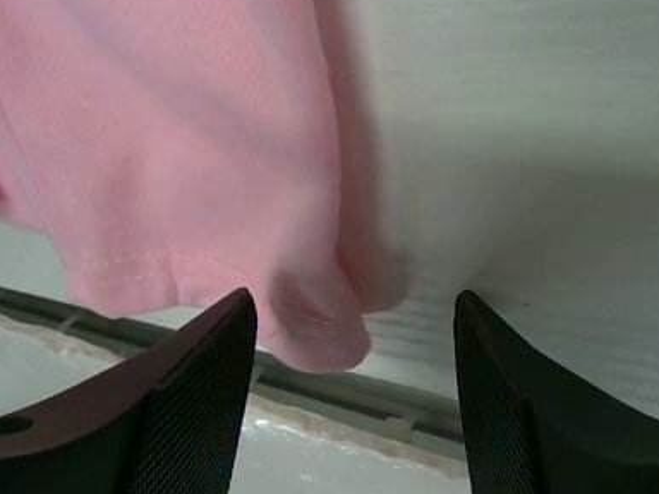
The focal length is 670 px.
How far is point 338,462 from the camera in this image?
0.213 m

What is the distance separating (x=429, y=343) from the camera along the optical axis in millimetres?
161

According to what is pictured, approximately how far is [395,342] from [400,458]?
0.045m

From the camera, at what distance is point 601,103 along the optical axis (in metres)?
0.102

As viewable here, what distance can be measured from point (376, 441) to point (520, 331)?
0.072 m

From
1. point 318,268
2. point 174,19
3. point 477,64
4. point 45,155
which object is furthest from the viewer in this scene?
point 45,155

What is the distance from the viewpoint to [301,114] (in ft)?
0.422

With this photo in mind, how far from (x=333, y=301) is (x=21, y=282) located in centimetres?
15.5

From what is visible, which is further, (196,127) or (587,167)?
(196,127)

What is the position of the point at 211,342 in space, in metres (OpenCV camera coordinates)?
(-0.019, 0.016, 0.115)

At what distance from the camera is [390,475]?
0.202 meters

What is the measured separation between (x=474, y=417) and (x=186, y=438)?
5.1 cm

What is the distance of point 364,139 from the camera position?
0.431 feet

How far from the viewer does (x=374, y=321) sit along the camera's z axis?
0.167 meters

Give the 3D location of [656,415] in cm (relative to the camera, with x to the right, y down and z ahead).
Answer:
(6.9, 3.6, 13.7)

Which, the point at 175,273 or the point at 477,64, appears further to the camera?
the point at 175,273

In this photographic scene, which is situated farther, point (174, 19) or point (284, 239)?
point (284, 239)

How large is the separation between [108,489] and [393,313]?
0.315ft

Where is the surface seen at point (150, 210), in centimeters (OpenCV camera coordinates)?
(-4.5, -0.9, 17.5)

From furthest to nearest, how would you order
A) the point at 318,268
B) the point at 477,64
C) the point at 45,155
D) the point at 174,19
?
the point at 45,155, the point at 318,268, the point at 174,19, the point at 477,64

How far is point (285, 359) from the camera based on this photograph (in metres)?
0.173

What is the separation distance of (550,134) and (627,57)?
0.73 inches

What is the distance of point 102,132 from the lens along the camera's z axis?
167 mm
